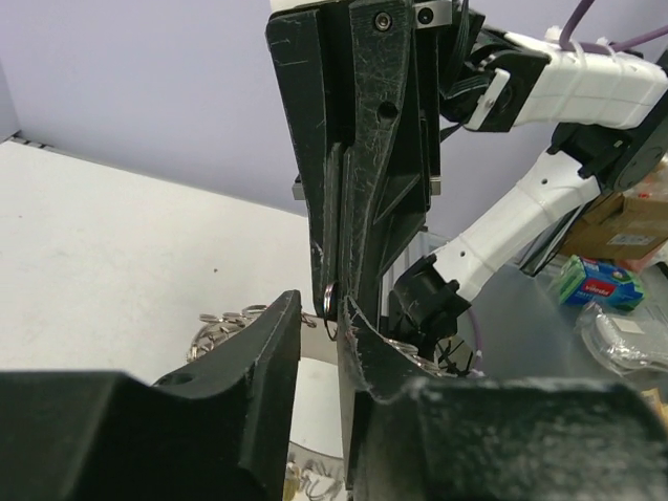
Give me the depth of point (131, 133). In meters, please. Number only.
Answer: 0.776
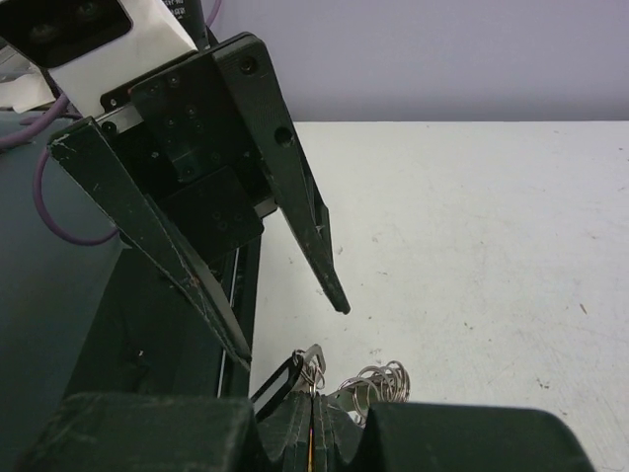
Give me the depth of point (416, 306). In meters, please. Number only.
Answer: 0.403
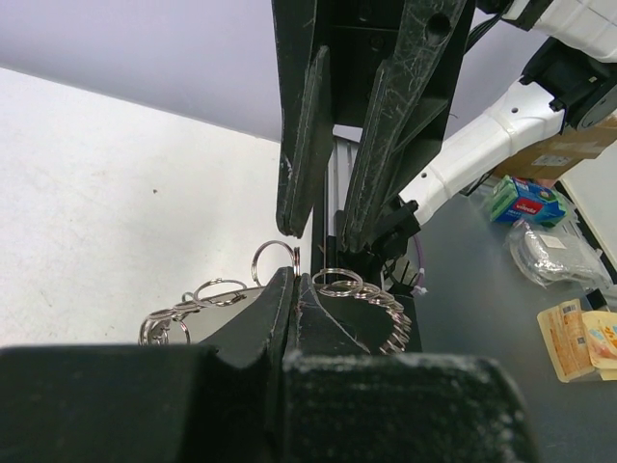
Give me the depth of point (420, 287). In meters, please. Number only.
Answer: 0.577
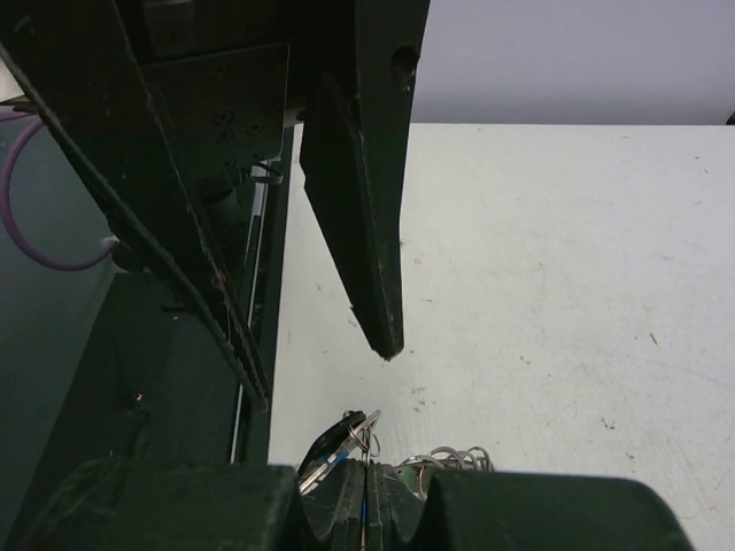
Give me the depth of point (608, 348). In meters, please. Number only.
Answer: 0.403
